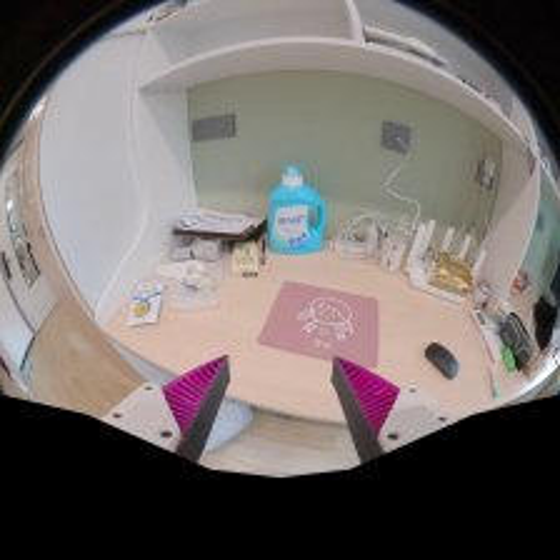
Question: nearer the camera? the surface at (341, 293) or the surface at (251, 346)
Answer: the surface at (251, 346)

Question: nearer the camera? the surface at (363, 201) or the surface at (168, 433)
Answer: the surface at (168, 433)

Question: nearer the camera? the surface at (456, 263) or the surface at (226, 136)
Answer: the surface at (456, 263)

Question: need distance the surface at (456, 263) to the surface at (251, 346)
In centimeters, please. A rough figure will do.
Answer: Roughly 61 cm.

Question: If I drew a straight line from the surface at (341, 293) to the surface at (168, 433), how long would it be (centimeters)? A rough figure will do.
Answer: Best guess: 54 cm.

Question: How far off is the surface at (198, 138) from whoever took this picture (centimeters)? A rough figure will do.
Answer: The camera is 63 cm from the surface at (198, 138).

